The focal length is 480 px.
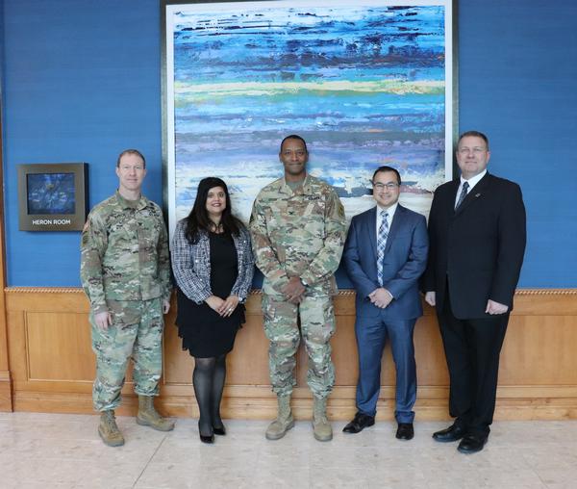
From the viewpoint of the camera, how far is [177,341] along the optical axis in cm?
329

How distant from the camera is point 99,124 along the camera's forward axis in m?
3.24

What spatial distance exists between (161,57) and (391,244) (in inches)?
76.6

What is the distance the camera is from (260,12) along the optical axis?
3143mm

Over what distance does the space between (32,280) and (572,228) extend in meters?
3.68

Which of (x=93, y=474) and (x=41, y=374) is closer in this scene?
(x=93, y=474)

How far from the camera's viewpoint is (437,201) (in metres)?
2.89

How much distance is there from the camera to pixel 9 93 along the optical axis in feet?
10.8

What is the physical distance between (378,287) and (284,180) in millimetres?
872

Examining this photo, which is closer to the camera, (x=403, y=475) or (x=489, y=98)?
(x=403, y=475)

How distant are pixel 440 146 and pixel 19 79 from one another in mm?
2882

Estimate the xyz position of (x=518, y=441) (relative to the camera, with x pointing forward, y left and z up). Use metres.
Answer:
(2.85, -1.37, -1.17)

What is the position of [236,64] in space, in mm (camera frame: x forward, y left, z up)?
(3172, 348, 1196)

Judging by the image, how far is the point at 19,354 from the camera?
11.0 ft

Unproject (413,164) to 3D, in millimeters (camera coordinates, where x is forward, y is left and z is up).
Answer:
(3150, -827, 529)

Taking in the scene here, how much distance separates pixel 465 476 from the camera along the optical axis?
2.45 meters

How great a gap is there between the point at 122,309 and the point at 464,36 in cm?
275

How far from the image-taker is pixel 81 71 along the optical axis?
3236mm

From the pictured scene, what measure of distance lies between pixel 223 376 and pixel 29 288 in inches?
60.4

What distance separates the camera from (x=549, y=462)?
8.50 feet
